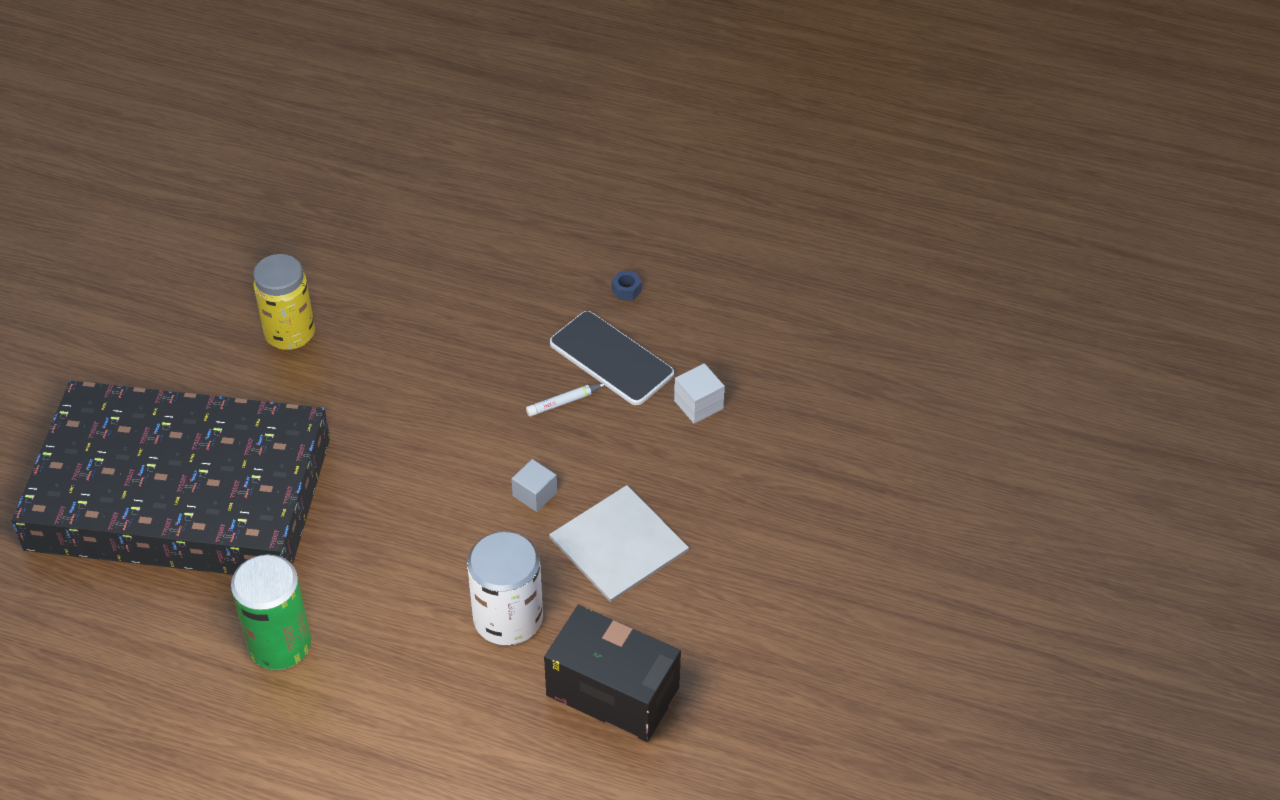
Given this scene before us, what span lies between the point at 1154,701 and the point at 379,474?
2.861 ft

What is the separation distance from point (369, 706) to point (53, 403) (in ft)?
1.852

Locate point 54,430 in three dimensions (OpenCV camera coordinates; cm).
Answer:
(-64.6, 3.4, 217.6)

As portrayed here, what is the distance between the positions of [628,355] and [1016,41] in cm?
78.1

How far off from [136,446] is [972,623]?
3.041 ft

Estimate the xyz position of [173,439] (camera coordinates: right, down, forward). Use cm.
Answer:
(-51.3, 4.3, 216.9)

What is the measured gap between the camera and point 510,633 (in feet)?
6.716

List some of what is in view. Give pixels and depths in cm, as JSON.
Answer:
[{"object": "marker", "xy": [562, 399], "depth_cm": 226.8}, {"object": "box", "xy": [172, 478], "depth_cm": 213.5}]

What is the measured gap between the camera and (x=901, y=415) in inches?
89.40

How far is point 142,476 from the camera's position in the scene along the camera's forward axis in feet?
7.009

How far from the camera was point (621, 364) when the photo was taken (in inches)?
90.79

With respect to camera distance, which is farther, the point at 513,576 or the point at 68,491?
the point at 68,491

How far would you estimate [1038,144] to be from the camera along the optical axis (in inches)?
100.82

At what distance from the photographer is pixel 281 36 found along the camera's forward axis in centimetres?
268.6

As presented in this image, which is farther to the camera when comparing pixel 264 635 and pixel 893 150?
pixel 893 150

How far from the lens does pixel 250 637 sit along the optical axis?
6.584ft

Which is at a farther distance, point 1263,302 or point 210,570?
point 1263,302

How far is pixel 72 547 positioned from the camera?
212.2 centimetres
